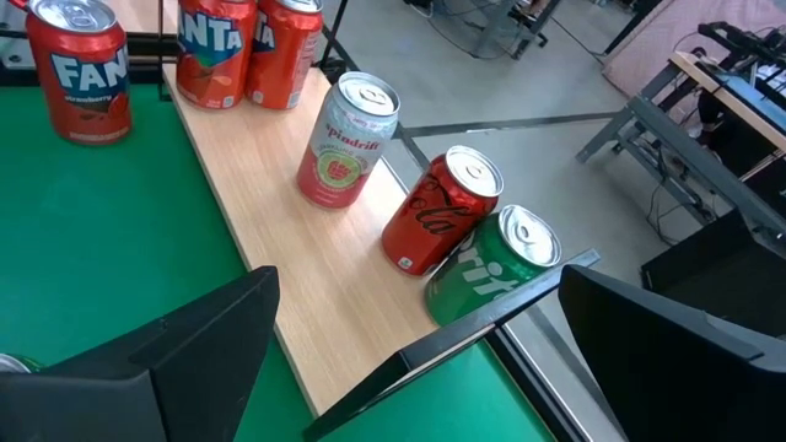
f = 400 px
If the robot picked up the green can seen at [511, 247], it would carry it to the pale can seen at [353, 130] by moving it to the left in the frame.
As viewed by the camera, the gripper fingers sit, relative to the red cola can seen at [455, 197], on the left.
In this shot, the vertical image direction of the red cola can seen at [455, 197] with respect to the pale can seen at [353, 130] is down.
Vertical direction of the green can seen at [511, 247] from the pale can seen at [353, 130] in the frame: down
